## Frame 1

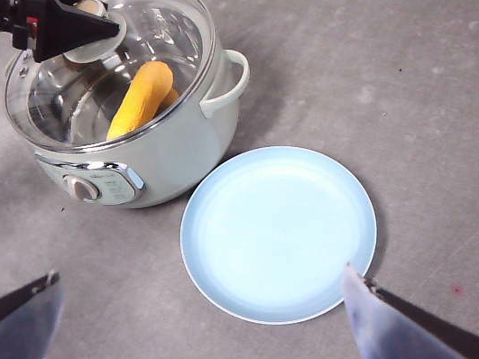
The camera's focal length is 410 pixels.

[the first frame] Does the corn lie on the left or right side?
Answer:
left
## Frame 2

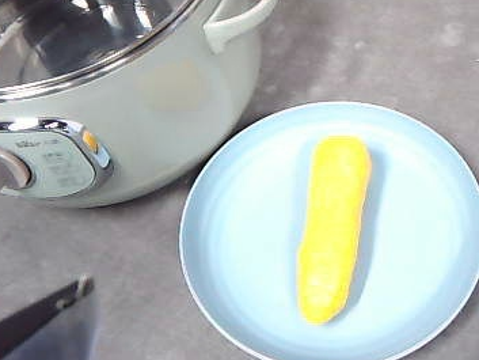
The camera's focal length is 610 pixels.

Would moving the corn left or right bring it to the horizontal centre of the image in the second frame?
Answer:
left
